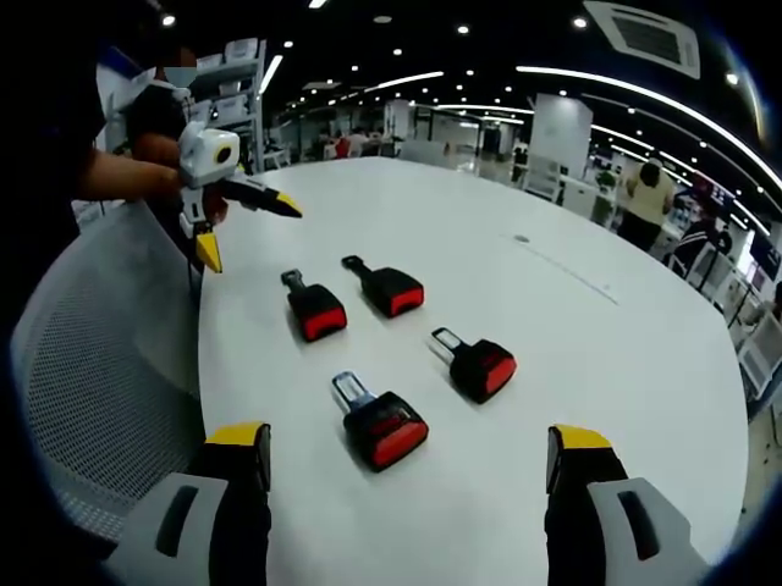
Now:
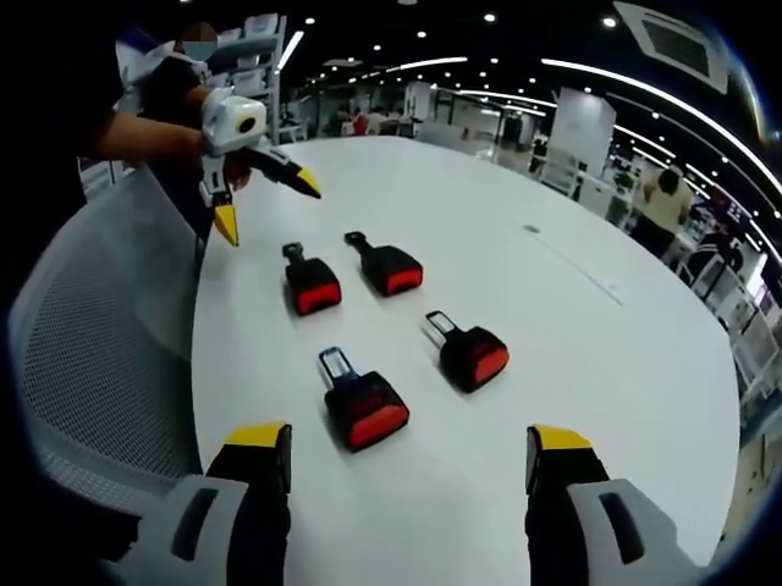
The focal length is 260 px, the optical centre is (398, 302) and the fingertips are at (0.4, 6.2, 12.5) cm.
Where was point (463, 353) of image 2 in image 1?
[473, 366]
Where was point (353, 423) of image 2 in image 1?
[375, 443]
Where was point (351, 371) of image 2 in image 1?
[366, 394]
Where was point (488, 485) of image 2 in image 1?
[508, 490]
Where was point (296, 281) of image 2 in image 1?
[299, 308]
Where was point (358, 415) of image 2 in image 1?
[379, 435]
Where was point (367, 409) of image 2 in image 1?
[387, 428]
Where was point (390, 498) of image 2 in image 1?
[416, 512]
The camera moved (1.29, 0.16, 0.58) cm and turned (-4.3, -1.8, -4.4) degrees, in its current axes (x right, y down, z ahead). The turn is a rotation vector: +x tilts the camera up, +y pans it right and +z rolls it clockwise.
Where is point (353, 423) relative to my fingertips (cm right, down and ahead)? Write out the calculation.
Match in image 1: (375, 443)
Lens distortion: noticeable, but triangulation still works here
With the camera's turn undone = (375, 443) rotated by (4.3, 1.8, 4.4) degrees = (374, 417)
Shift in x = 374 − 353 = 21 px
Pixels from centre = 374 − 398 = -24 px
Depth = (focal length × move right − pixels from centre × move ahead) / shift = (260 × 1.29 − (-24) × 0.58) / 21 = (335.4 − (-13.92)) / 21 = 349.32 / 21 = 16.6 cm
Right of the camera ≈ -3.2 cm
Down from the camera ≈ 8.4 cm
Offset = (right, down, depth) − fingertips = (-3.2, 8.4, 16.6) − (0.4, 6.2, 12.5) = (-3.6, 2.2, 4.1) cm
Between the fingers? no
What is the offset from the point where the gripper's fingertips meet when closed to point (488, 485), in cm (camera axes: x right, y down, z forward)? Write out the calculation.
Match in image 1: (508, 490)
Lens distortion: too large to triangulate
Depth by eye ≈ 15.1 cm
Right of the camera ≈ 6.7 cm
Down from the camera ≈ 13.7 cm
Offset = (right, down, depth) − fingertips = (6.7, 13.7, 15.1) − (0.4, 6.2, 12.5) = (6.3, 7.5, 2.6) cm
Between the fingers? no
